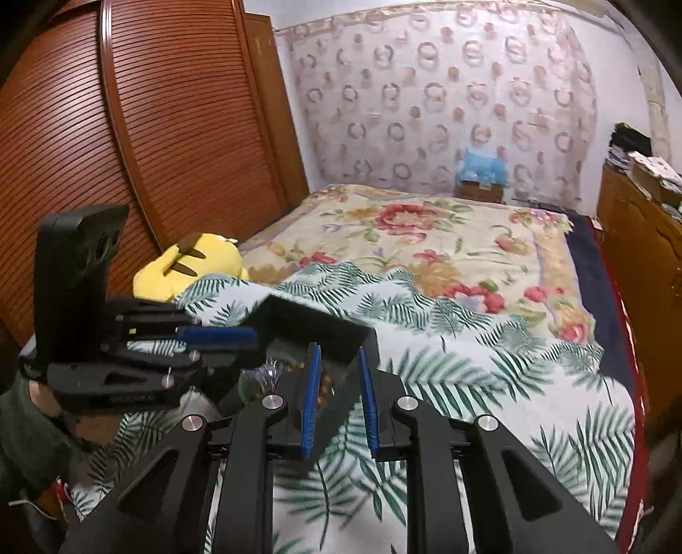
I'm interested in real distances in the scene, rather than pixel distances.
From the spot at pixel (328, 206), how far is the spot at pixel (437, 294)?
Answer:
30 inches
Determine whether the spot at pixel (176, 96) is positioned farther from the camera than the spot at pixel (242, 175). True or false?
Answer:
False
Depth ordering question: the spot at pixel (346, 472) in front of the spot at pixel (328, 206) relative to the camera? True or false?
Answer:
True
camera to the spot at pixel (550, 306) distance pls
Answer:
22 inches
Which has the lower depth value, the spot at pixel (501, 169) or the spot at pixel (437, 294)?
Answer:
The spot at pixel (437, 294)
The spot at pixel (550, 306) to the spot at pixel (176, 96), how far?
Answer:
57 inches
I'm wondering how far the spot at pixel (242, 175) is from the spot at pixel (346, 472).
Answer:
47 inches
